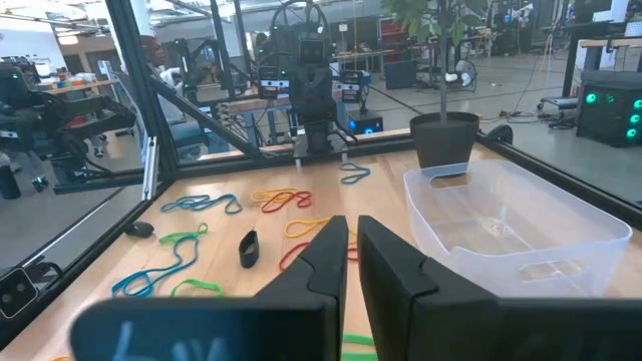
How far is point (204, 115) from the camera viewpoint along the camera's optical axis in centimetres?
75.7

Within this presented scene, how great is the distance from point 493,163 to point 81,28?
177.23 inches

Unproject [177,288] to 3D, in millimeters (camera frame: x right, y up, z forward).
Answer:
(-169, -127, 385)

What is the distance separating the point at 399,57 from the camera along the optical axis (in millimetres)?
3791

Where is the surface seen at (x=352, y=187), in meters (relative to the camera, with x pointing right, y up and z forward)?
(0.063, -0.011, 0.606)

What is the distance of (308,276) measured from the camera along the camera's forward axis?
0.212 ft

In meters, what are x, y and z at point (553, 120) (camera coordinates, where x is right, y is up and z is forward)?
(2.258, 0.582, 3.105)

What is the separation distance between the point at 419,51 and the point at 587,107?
5.780 feet

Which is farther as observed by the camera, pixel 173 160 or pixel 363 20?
pixel 363 20

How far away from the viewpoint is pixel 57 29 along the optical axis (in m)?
3.475

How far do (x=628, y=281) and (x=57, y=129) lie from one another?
98.2 centimetres

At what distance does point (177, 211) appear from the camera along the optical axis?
0.600 metres

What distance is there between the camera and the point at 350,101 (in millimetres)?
590

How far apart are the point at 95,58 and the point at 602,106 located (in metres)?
5.053

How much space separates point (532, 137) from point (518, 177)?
3.070 m

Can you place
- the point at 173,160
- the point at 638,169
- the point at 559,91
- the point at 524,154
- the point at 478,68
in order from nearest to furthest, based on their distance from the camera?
the point at 524,154, the point at 173,160, the point at 638,169, the point at 559,91, the point at 478,68

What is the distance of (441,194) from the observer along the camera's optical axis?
0.530 m

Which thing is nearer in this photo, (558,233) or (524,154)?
(558,233)

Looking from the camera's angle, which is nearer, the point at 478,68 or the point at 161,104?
the point at 161,104

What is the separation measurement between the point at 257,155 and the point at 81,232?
2.385 metres

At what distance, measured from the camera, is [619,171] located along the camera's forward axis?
2185 mm

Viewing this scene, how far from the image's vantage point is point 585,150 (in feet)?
8.475

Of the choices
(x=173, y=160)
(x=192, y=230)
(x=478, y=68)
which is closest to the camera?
(x=192, y=230)
